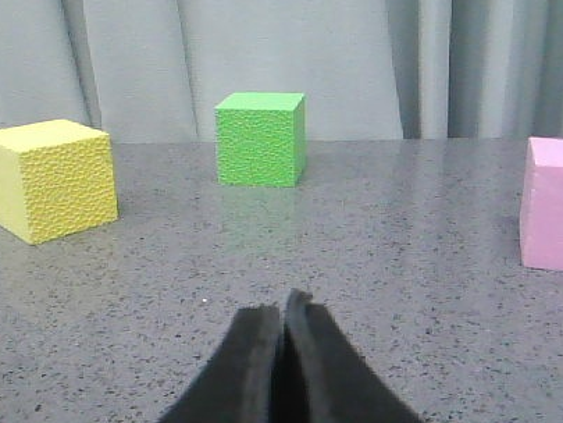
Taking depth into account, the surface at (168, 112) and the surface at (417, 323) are thirty-eight centimetres apart.
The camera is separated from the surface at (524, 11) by sixty-three centimetres.
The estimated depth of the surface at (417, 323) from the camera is thirty-two centimetres.
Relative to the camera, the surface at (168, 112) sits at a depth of sixty-three centimetres.
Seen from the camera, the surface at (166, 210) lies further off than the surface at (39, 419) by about twenty-one centimetres.
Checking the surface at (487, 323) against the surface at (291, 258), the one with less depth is the surface at (487, 323).
